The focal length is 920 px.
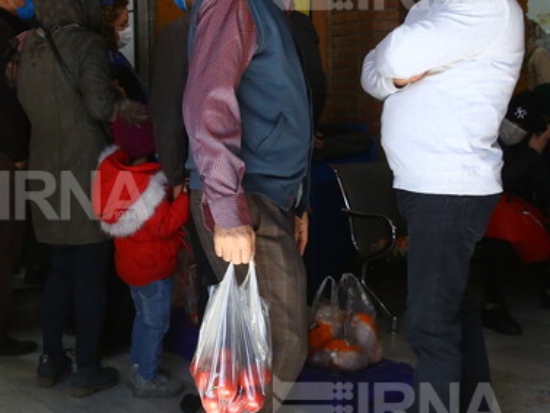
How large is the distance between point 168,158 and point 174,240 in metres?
0.44

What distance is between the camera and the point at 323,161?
5095 mm

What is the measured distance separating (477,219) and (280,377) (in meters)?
0.82

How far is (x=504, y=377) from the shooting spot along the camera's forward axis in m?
4.49

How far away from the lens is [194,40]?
8.98 feet

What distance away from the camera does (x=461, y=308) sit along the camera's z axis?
3.46 m

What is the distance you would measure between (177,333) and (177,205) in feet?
2.76

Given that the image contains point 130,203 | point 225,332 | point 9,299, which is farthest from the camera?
point 9,299

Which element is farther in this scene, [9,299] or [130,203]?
[9,299]

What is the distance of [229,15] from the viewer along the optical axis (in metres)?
2.61

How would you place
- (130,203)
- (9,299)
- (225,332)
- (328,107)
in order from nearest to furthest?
(225,332) → (130,203) → (9,299) → (328,107)

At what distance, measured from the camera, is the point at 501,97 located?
3.06 metres

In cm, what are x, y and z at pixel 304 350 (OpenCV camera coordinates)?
(8, 43, 281)

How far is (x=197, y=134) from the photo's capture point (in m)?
2.61

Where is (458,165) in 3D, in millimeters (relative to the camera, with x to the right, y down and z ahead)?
(565, -131, 2985)

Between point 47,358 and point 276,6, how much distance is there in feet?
6.92

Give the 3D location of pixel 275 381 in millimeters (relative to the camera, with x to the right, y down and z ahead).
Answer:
(-7, 520, 2786)

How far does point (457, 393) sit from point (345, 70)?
3411 mm

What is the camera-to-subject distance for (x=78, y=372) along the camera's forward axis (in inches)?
159

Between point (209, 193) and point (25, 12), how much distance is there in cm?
255

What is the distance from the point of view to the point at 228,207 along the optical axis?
2563mm

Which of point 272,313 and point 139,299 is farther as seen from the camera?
point 139,299

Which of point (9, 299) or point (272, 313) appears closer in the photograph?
point (272, 313)
